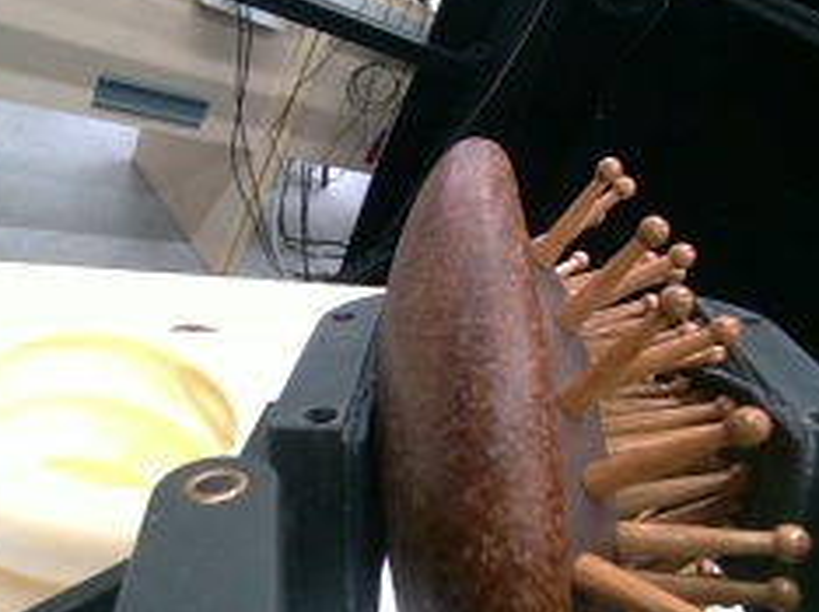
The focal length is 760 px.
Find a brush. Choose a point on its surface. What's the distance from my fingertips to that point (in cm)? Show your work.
Where the fingertips would meet: pixel (532, 358), depth ~ 11.2 cm
Brush: pixel (568, 361), depth ~ 10.1 cm
Ahead = object depth - fingertip depth = 10.1 - 11.2 = -1.1 cm
Right of the fingertips ~ 0.4 cm
Down from the fingertips ~ 0.0 cm
Total distance = sqrt(ahead**2 + right**2 + down**2) = sqrt((-1.1)**2 + 0.4**2 + 0.0**2) = 1.2 cm
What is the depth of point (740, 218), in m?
1.33
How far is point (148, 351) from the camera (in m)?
0.27
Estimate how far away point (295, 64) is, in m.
1.56
